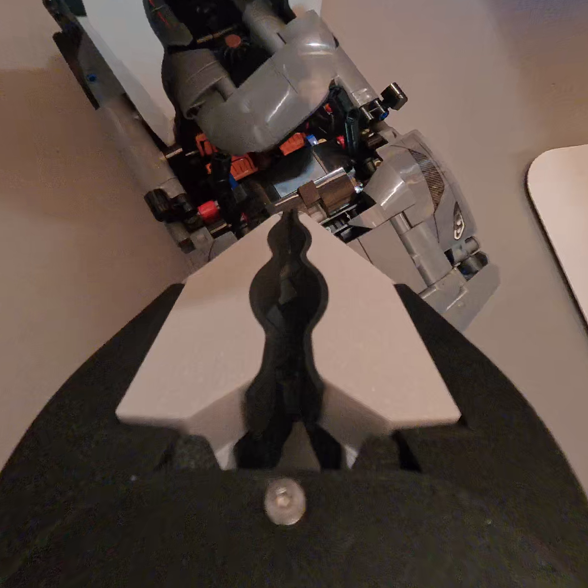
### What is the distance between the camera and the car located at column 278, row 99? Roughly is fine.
128mm

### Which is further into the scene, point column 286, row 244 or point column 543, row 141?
point column 543, row 141

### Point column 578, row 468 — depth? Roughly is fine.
185mm

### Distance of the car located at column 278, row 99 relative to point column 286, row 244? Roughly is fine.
56mm

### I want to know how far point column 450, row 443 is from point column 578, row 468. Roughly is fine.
171mm

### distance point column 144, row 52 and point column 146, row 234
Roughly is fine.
96mm

